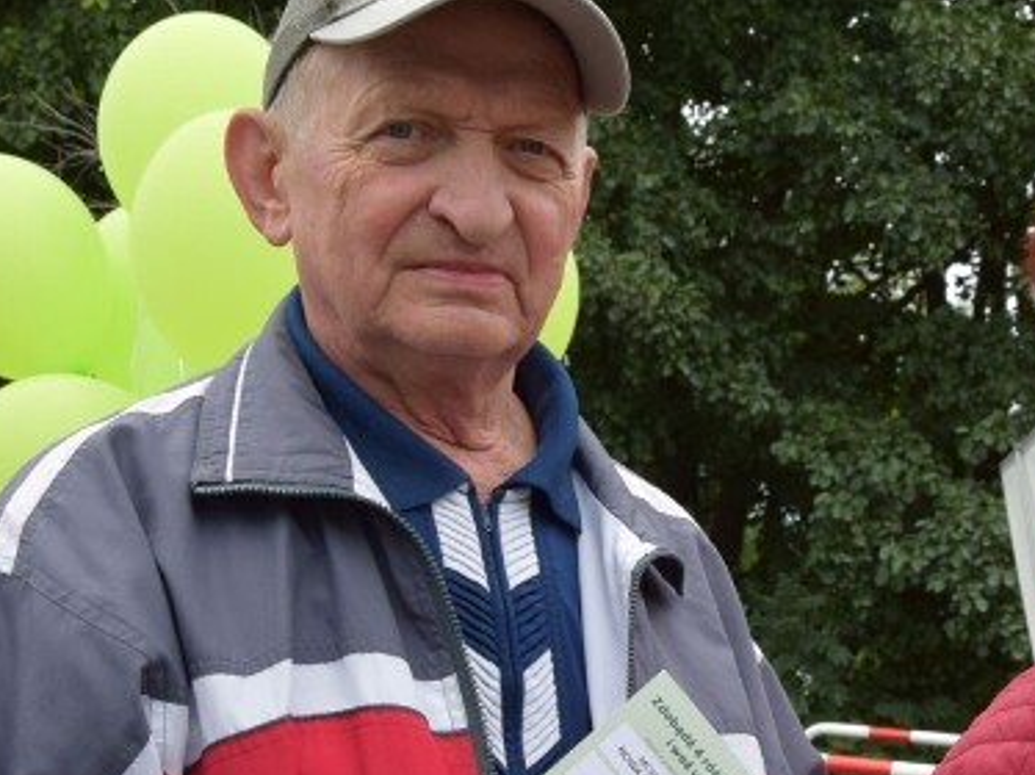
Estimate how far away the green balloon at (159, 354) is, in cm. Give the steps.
Edges: (146, 317), (146, 397)
True size ≈ 21.0 cm
Size in the image = 397 - 317 = 80 px
Focal length ≈ 1840 px
Distance = focal length · true size / size in the image = 1840 · 21.0 / 80 = 483.0 cm
